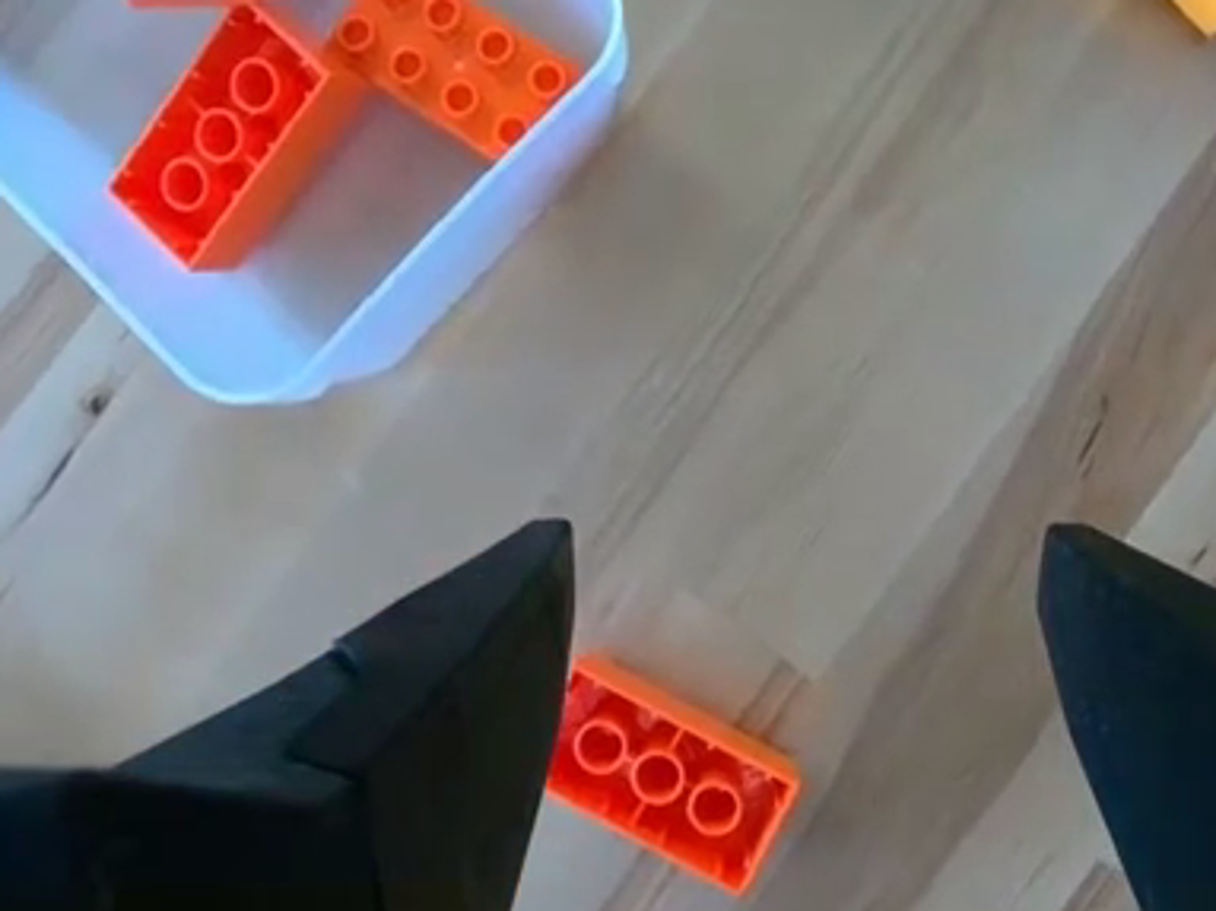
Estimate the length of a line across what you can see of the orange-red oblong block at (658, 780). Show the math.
Actual size ≈ 3.5 cm
Edges: (629, 836), (698, 708)
Size in the image = sqrt((698 - 629)^2 + (836 - 708)^2) = 145 px
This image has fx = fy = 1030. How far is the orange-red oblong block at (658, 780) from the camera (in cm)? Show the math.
Depth = focal length * actual size / size in the image = 1030 * 3.5 / 145 = 24.9 cm
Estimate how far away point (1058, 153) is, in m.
0.283
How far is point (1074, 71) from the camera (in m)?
0.284
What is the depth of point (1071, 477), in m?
0.278
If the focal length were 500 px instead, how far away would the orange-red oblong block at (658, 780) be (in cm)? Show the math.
Depth = focal length * actual size / size in the image = 500 * 3.5 / 145 = 12.1 cm
